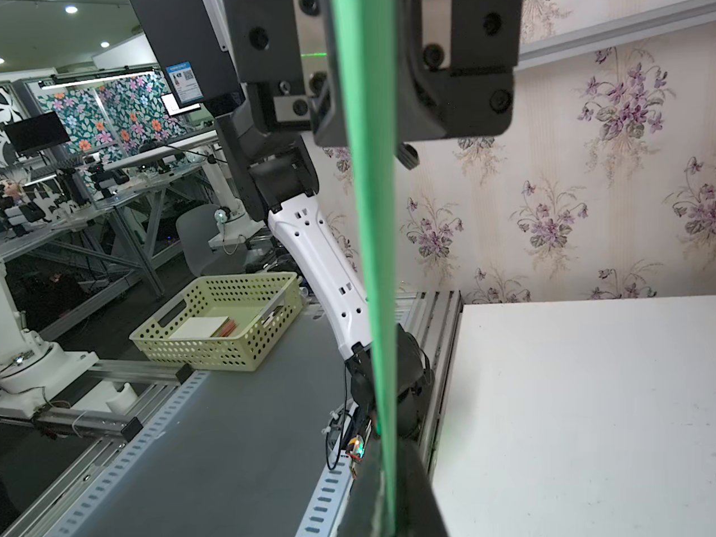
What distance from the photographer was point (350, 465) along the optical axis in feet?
1.561

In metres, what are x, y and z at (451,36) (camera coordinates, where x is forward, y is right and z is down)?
(0.124, 0.032, -0.074)

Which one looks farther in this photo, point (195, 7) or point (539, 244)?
point (195, 7)

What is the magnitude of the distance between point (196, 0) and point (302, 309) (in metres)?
0.614

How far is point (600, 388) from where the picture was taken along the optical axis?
0.485 m

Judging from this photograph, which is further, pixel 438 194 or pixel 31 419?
pixel 31 419

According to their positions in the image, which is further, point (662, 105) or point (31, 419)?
point (31, 419)

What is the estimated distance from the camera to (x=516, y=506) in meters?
0.404

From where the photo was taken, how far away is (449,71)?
128 mm

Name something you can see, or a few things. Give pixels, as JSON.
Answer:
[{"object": "paper", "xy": [366, 191]}]

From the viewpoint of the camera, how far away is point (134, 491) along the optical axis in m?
0.581

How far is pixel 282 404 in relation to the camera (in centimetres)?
63.6

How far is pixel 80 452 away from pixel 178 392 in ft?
0.617

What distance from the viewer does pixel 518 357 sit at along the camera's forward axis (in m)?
0.572

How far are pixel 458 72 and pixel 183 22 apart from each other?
813mm

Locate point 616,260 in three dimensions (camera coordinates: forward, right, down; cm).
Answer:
(63.2, 45.5, -1.4)

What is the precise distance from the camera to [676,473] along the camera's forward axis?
0.379 meters

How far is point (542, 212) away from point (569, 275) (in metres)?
0.127
